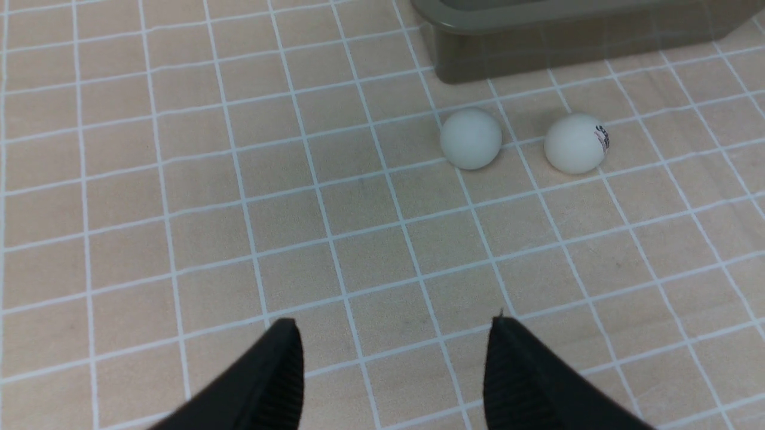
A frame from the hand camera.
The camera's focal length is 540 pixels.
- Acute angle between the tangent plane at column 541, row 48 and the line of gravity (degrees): 16 degrees
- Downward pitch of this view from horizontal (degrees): 63 degrees
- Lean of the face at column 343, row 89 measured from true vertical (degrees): 90 degrees
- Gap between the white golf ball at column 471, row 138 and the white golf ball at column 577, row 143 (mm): 32 mm
